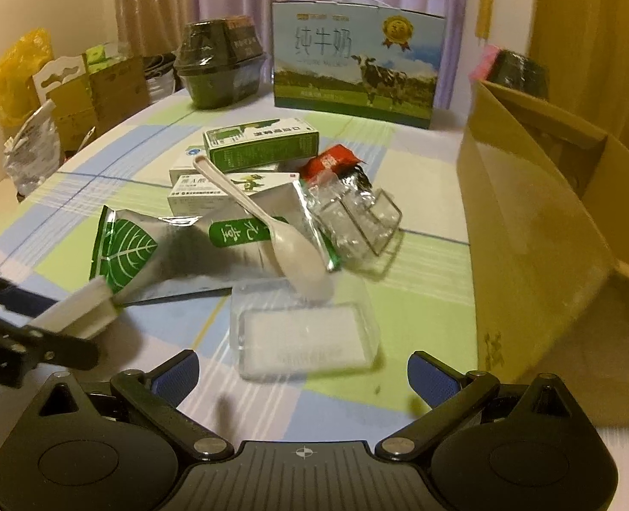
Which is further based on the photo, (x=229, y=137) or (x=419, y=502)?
(x=229, y=137)

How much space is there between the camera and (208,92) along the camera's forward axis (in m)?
0.51

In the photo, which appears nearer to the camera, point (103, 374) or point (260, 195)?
point (103, 374)

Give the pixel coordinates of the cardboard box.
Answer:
(531, 236)

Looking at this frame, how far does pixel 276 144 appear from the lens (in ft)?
1.02

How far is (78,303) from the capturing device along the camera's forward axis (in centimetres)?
15.1

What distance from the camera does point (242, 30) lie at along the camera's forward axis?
479 millimetres

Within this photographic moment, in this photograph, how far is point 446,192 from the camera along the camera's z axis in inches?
13.67

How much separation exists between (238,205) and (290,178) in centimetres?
8.2

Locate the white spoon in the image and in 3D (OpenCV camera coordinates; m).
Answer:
(292, 249), at (-0.015, -0.004, 0.220)

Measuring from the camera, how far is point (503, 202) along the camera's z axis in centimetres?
19.7

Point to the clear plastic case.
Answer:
(304, 331)

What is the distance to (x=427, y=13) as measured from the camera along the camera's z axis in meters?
0.36

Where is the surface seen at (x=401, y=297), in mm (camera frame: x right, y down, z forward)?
(65, 31, 233)

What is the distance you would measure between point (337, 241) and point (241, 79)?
1.493 ft

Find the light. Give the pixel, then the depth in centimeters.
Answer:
(82,308), 15.2 centimeters

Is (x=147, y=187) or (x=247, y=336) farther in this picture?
(x=147, y=187)

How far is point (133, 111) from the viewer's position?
113.2 cm

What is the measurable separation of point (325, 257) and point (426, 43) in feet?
1.29

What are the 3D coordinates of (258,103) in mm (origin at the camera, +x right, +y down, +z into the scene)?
(-105, -292, 559)

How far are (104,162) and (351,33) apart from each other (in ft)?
1.39
